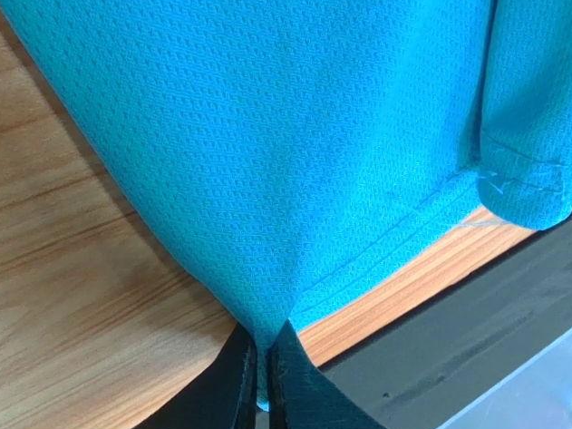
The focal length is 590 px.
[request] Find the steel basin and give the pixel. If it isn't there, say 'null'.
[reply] null
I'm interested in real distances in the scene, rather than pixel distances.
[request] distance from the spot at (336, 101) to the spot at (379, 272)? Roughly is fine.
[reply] 59 millimeters.
